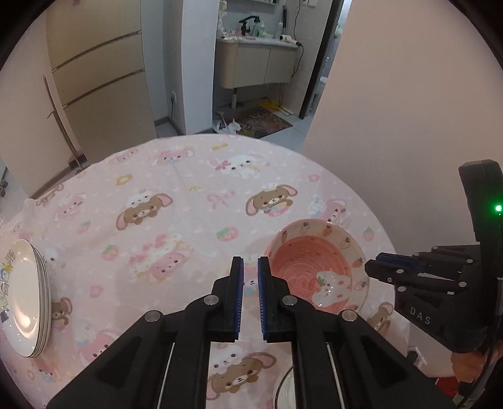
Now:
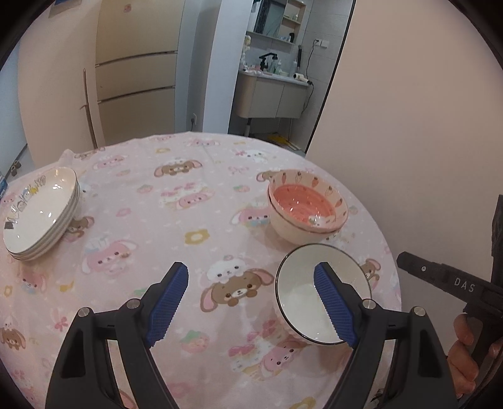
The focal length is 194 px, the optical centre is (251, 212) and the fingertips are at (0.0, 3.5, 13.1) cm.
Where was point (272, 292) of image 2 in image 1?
[274, 374]
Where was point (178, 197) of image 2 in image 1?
[149, 263]
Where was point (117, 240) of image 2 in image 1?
[101, 329]
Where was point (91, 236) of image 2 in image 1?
[76, 325]
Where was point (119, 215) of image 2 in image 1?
[93, 294]
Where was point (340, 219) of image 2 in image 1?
[358, 289]
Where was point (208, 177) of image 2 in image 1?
[182, 221]
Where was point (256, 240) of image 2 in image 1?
[252, 316]
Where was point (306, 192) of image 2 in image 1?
[314, 242]
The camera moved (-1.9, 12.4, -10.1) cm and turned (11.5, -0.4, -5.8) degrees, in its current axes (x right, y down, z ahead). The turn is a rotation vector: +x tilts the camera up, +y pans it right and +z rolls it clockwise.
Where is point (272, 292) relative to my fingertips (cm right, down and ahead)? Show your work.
Same point in image 1: (274, 374)
Lens distortion: too large to triangulate
Depth ≈ 22.8 cm
Right of the camera ≈ 2.7 cm
Down from the camera ≈ 10.1 cm
From the fingertips = (right, down, depth) - fingertips = (2.7, 10.1, 22.8) - (0.0, 3.5, 13.1) = (2.7, 6.6, 9.7) cm
If I closed now, would that point be between the fingertips? no
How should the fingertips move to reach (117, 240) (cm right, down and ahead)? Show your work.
Same point in image 1: (101, 329)
Lens distortion: too large to triangulate
Depth ≈ 23.1 cm
Right of the camera ≈ -19.5 cm
Down from the camera ≈ 4.1 cm
From the fingertips = (right, down, depth) - fingertips = (-19.5, 4.1, 23.1) - (0.0, 3.5, 13.1) = (-19.5, 0.6, 10.0) cm
If I closed now, would that point be between the fingertips? no
